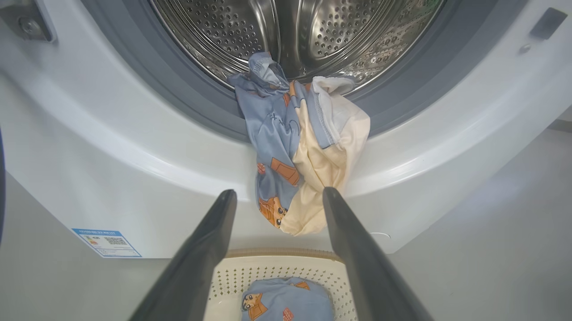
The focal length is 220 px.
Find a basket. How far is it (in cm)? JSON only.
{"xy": [249, 265], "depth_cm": 32.6}
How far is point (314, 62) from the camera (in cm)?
53.4
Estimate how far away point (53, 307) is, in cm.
31.6
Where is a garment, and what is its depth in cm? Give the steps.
Position in the image: (291, 299)
Edges: (242, 299), (329, 299)
Apparent size = 329 − 242 = 87 px
Physical size ≈ 14.1 cm
Depth = focal length × physical size ÷ apparent size = 220 × 14.1 ÷ 87 = 35.7 cm
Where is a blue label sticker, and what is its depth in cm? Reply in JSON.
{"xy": [108, 242], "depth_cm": 31.8}
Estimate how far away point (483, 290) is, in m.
0.454
